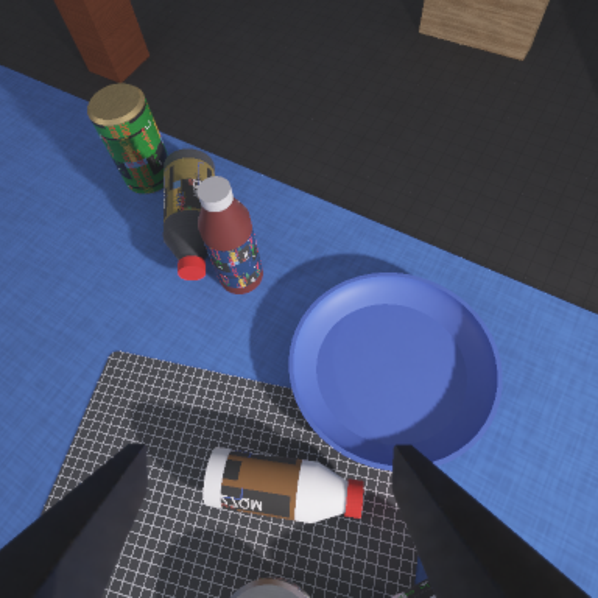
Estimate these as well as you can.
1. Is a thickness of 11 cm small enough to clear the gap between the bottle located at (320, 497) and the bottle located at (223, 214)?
Yes
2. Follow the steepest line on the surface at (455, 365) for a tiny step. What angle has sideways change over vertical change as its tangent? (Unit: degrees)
90
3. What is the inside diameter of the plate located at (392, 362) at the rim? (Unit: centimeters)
19
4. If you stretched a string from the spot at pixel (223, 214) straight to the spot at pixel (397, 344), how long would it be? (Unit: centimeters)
22
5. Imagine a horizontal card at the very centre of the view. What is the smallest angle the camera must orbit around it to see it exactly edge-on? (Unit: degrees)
62
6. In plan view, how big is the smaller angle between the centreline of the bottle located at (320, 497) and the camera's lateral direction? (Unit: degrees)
8
